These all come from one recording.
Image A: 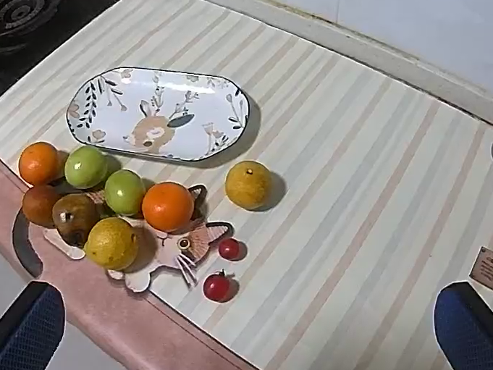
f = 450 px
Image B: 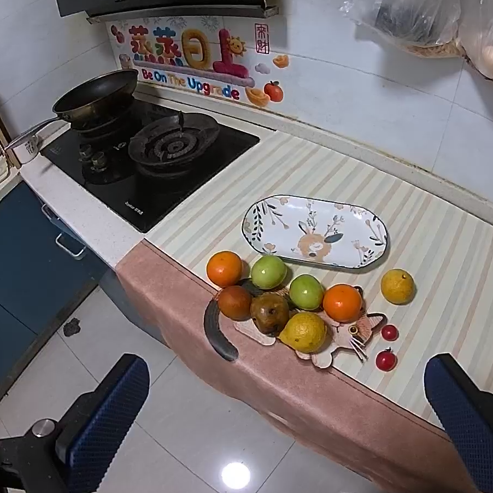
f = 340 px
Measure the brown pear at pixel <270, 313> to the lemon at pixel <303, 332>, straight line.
5.9 centimetres.
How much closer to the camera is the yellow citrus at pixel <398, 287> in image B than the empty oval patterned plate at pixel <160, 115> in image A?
12.4 centimetres.
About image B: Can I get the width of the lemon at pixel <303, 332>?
6.7 centimetres.
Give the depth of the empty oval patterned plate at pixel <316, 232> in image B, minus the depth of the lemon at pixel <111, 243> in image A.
16.8 centimetres.
